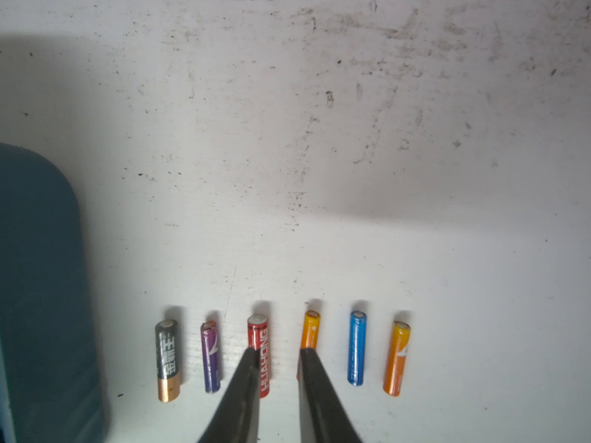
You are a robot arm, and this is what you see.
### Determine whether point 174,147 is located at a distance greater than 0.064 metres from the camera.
yes

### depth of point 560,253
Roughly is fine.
0.16 metres

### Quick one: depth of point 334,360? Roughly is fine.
0.17 metres

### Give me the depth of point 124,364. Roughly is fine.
0.17 metres

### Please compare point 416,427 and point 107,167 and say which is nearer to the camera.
point 107,167

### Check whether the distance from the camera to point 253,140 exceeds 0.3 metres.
no

